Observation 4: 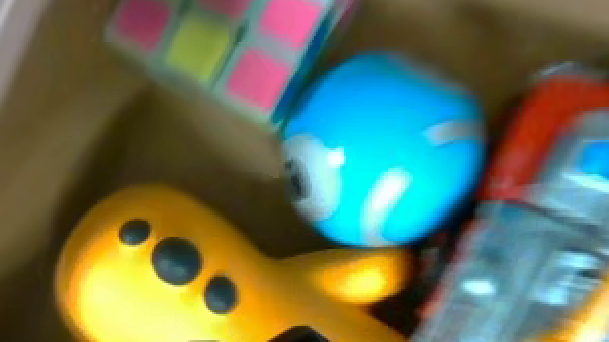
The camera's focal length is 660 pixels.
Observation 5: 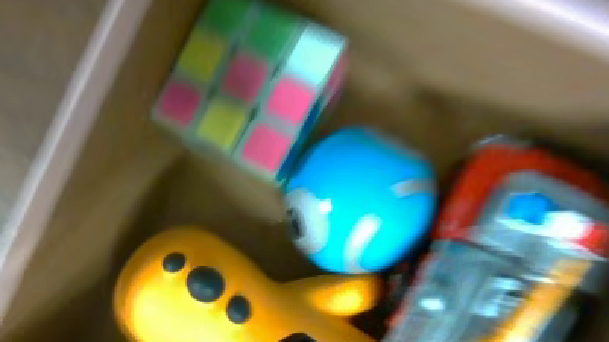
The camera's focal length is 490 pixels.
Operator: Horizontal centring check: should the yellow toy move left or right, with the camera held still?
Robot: right
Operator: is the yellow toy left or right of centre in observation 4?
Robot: left
